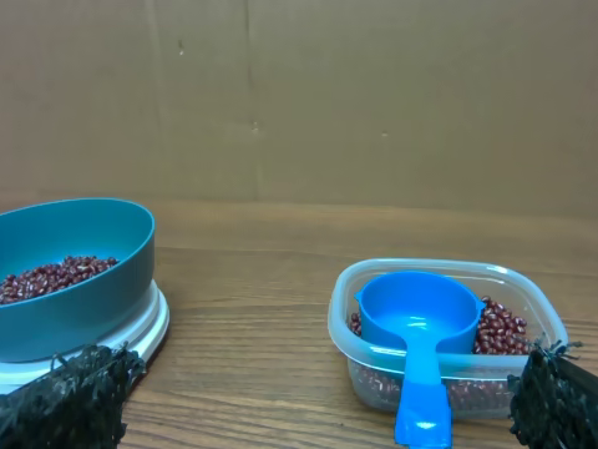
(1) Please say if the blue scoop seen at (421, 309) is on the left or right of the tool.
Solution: right
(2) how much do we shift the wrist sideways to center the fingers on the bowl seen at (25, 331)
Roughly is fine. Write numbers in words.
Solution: twenty centimetres left
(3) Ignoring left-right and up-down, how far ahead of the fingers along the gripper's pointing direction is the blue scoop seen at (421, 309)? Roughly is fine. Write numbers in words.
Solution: twenty centimetres
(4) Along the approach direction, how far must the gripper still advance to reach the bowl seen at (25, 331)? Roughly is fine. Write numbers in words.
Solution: thirteen centimetres
